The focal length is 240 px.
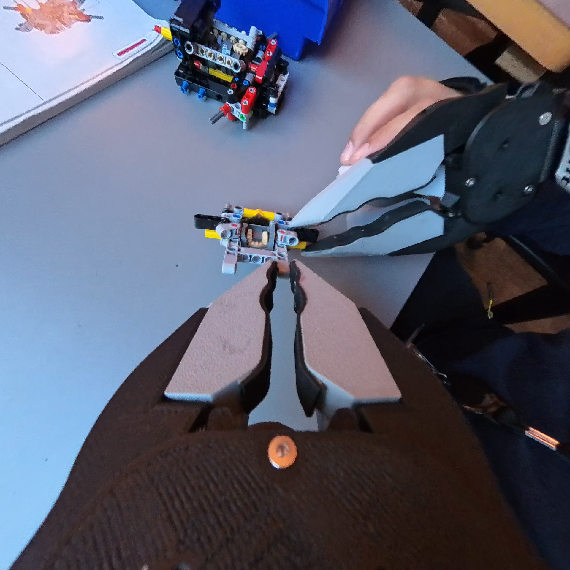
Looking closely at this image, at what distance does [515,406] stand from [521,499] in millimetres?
65

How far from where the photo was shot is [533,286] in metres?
1.18

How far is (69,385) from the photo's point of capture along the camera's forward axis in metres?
0.16

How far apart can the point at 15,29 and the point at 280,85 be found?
0.734ft

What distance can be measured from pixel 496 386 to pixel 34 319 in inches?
14.28

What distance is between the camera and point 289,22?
0.23 meters

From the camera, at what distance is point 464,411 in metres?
0.20

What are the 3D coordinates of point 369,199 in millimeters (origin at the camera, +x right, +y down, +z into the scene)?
(55, -56, 156)

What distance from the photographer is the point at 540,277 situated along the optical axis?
3.929 feet

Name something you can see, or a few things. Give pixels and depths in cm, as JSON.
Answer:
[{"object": "open instruction booklet", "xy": [61, 61], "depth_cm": 20.1}, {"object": "grey table", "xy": [92, 215], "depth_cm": 18.4}, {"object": "blue bin", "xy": [277, 18], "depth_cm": 23.2}]

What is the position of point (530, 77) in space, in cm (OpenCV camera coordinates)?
(33.2, -28.0, 32.3)

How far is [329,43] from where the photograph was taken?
0.916 ft

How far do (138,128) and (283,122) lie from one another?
0.13 meters

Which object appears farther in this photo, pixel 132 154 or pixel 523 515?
pixel 132 154

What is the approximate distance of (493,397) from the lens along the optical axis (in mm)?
195

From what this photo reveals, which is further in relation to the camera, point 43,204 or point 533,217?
point 533,217

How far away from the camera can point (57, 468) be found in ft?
0.48

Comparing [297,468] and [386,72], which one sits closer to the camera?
[297,468]
